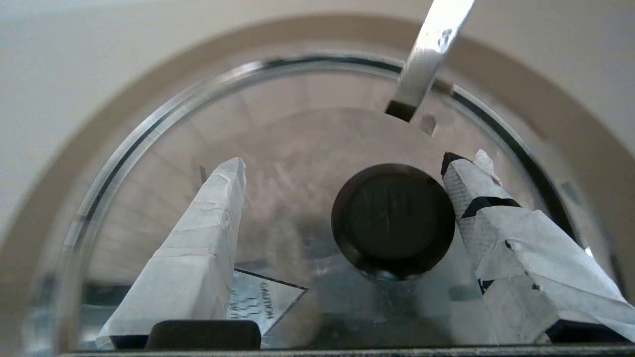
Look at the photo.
Q: Estimate how far point <543, 320> lies from point <566, 115> in the physical scene. Give it in millimeters. Roughly is fine.
A: about 156 millimetres
Q: Seen from the camera, which is farther off, point <566, 115> or point <151, 282>?
A: point <566, 115>
Q: Guess how far point <186, 130> is from the lens. Give it in millimeters. Roughly is fine.
A: about 183 millimetres
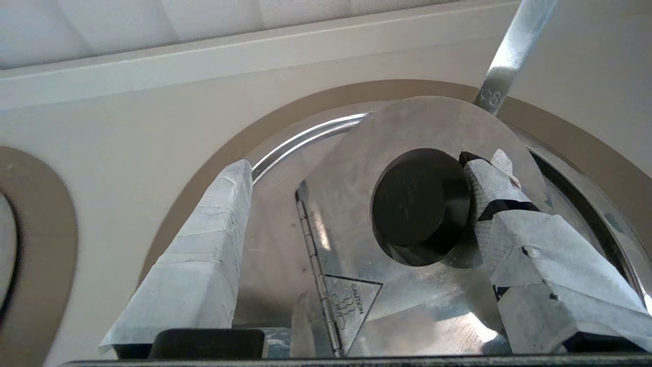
Q: Estimate how far point <579, 255> lies from point <161, 315> in the physical scene. Give it in millimeters. Roughly is fine.
A: about 91 millimetres
Q: Guess how far point <176, 300> is from the lens. Give it in millimeters. Roughly is fine.
A: about 66 millimetres
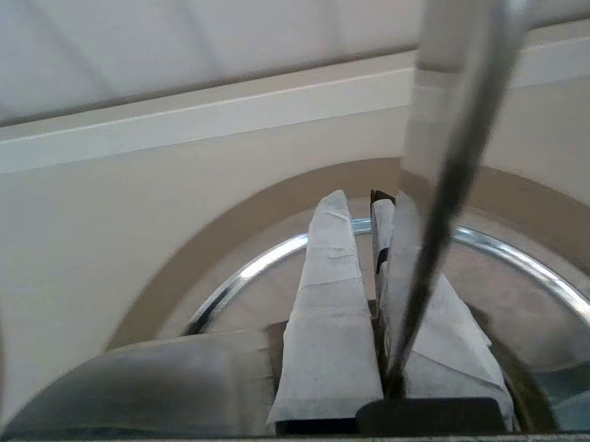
Q: Estimate how far point <518, 304> lies from point <247, 138> in the physical scene. Give it in millimeters. Roughly is fine.
A: about 191 millimetres
Q: Guess how far point <265, 282> is from the lens. Give it in millimeters. Roughly is fine.
A: about 220 millimetres
